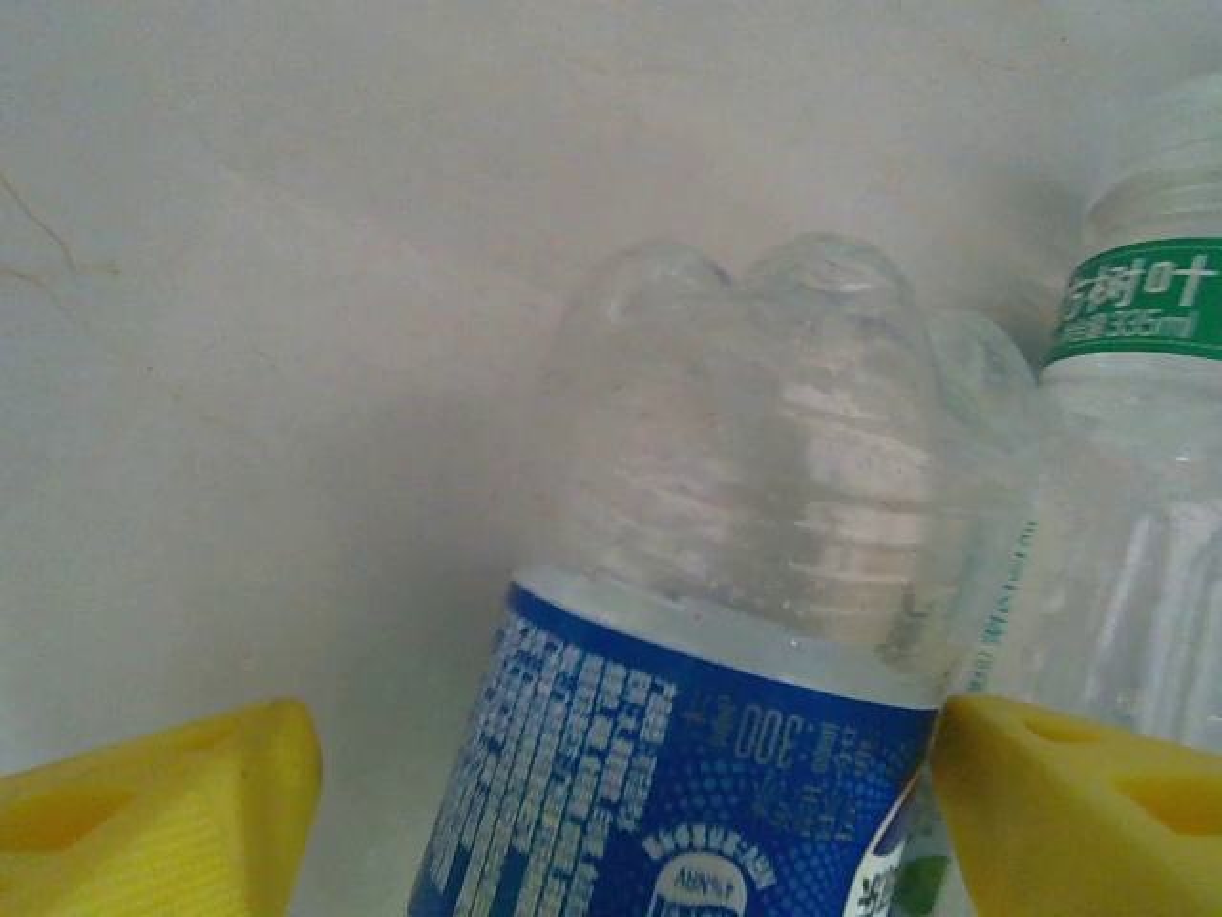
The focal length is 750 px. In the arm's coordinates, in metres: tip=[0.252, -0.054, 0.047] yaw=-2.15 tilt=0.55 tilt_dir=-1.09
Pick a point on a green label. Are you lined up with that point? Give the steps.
Green label: at (1148, 295)
Going straight down, the gripper lands at: (624, 737)
Error right in the picture ~ 0.080 m
Error up in the picture ~ 0.058 m
Picture right, in the arm's axes = (cos(yaw), sin(yaw)) = (cos(-2.15), sin(-2.15)) = (-0.547, -0.837)
Picture up, in the arm's axes = (-sin(yaw), cos(yaw)) = (0.837, -0.547)
Move = error right * picture right + error up * picture up = 0.080 * (-0.547, -0.837) + 0.058 * (0.837, -0.547) = (0.005, -0.099) m
Goal = tip + move = (0.252, -0.054) + (0.005, -0.099) = (0.257, -0.153) m
Length of the move = sqrt(0.005**2 + (-0.099)**2) = 0.099 m
Lined up (within 0.02 m)? 0.099 >= 0.02, so no
